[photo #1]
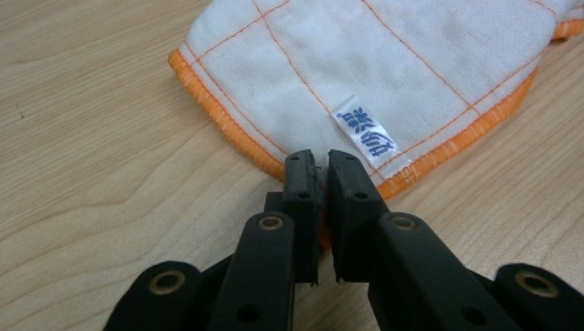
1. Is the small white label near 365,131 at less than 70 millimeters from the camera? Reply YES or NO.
NO
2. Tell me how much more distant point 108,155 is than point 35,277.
22 millimeters
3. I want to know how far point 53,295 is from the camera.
104 millimeters
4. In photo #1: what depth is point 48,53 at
161 millimeters
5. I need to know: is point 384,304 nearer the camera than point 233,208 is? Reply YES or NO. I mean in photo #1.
YES
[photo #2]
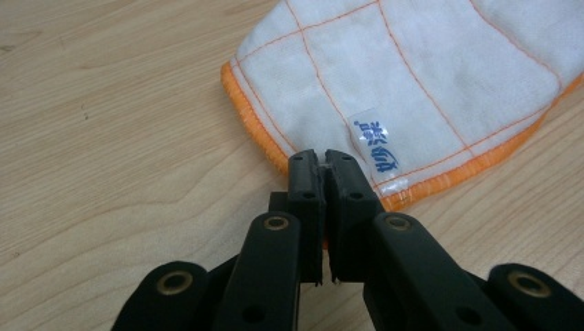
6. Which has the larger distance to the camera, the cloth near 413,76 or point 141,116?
Point 141,116
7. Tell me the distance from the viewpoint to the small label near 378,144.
108 millimeters
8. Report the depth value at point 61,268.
118 millimeters
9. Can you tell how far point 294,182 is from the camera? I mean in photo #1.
82 millimeters
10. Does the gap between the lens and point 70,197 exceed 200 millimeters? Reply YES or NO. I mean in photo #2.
NO
